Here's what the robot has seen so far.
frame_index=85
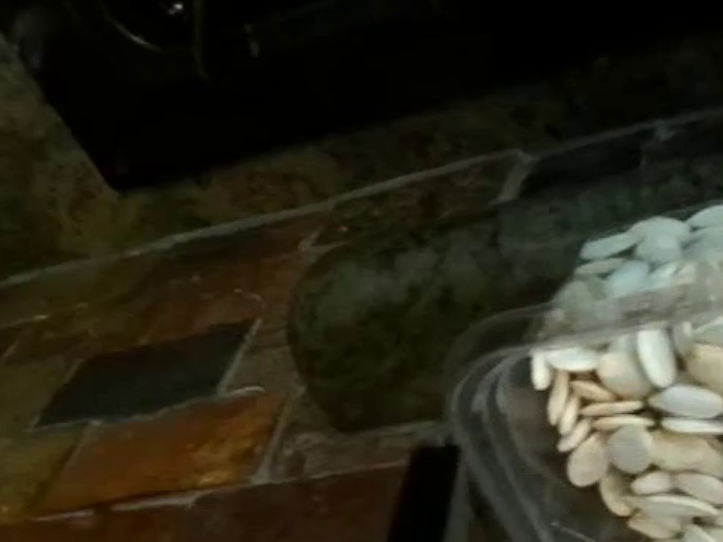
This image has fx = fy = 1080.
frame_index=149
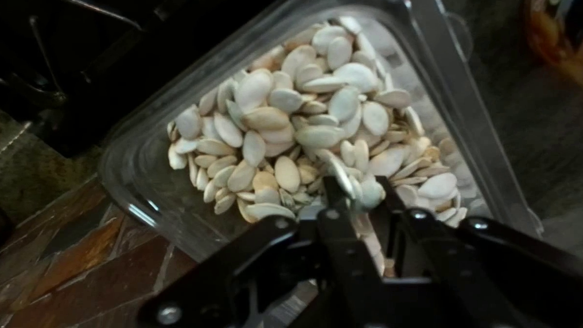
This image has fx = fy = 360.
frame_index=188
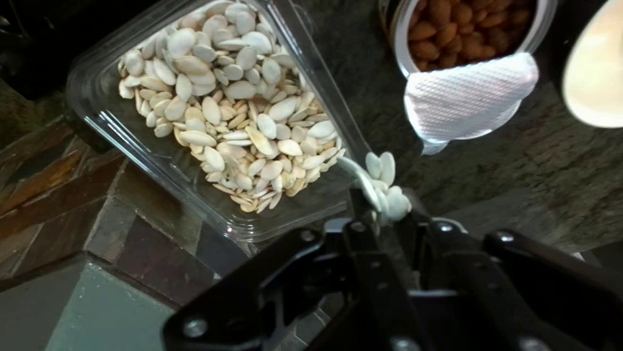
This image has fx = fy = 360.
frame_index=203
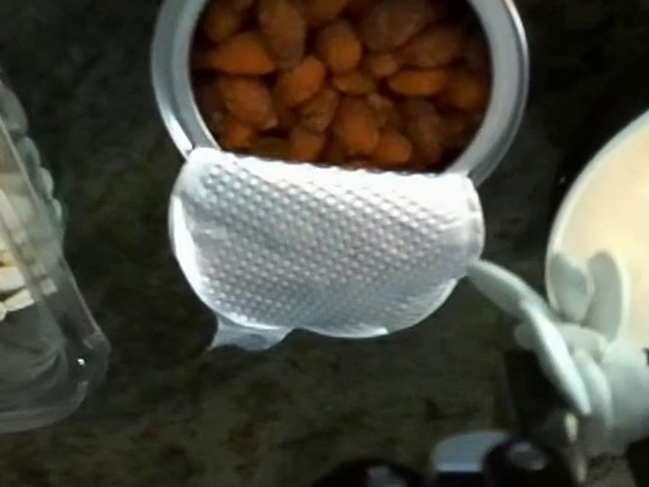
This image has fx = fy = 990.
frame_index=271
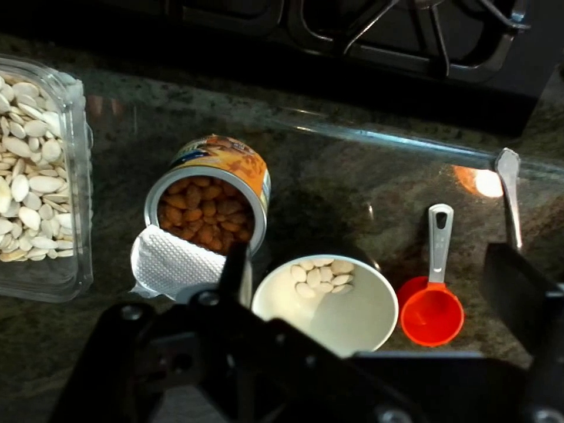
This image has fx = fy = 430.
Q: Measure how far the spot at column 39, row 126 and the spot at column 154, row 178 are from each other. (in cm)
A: around 9.2 cm
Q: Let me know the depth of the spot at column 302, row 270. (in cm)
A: around 37.6 cm
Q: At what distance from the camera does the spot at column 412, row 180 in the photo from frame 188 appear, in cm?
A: around 36.4 cm
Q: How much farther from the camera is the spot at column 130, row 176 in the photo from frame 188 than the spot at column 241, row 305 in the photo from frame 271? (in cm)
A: 17.1 cm
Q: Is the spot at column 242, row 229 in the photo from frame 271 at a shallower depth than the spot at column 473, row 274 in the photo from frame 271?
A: yes
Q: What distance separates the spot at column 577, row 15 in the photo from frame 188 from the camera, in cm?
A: around 20.7 cm
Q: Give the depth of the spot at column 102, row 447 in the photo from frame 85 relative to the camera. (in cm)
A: around 44.4 cm
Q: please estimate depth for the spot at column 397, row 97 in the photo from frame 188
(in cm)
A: around 29.6 cm
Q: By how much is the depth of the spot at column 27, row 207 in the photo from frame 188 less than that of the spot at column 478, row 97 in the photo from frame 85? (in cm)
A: 15.9 cm
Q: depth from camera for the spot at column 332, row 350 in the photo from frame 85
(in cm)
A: around 35.2 cm
